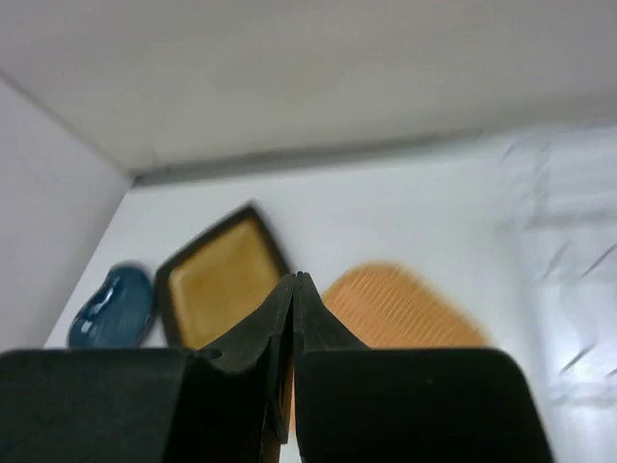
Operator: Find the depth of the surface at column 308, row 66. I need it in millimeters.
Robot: Roughly 484 millimeters.
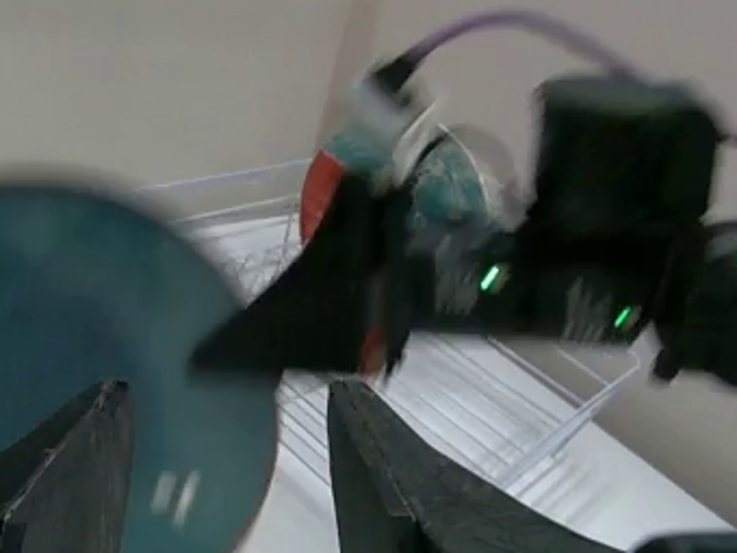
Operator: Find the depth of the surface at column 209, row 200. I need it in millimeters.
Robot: Roughly 1008 millimeters.
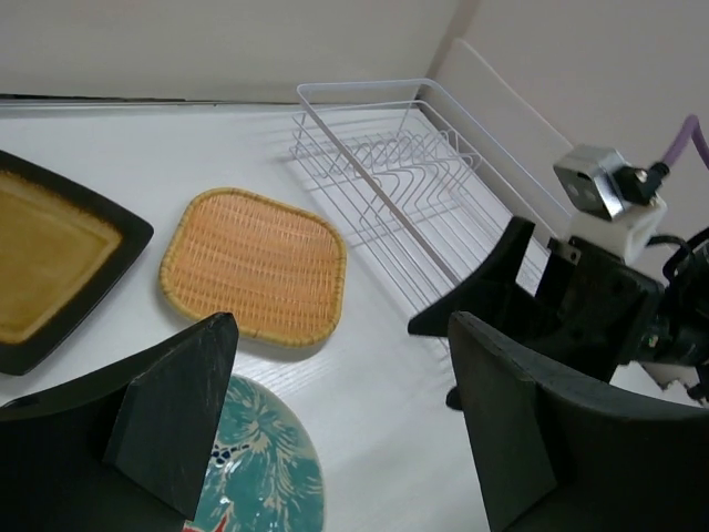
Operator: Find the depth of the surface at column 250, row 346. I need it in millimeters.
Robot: Roughly 452 millimeters.
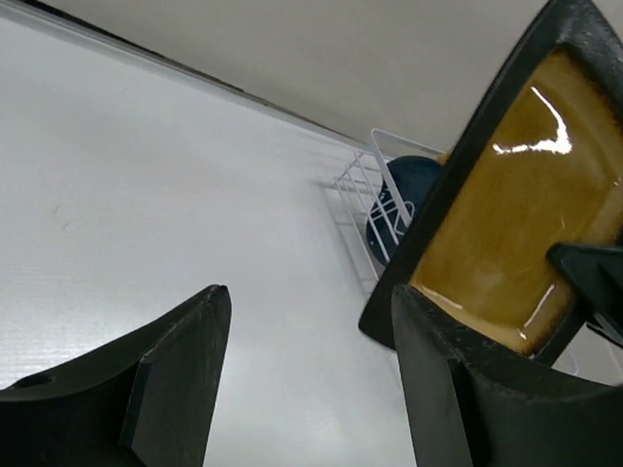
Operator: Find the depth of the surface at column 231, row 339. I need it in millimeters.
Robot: Roughly 452 millimeters.
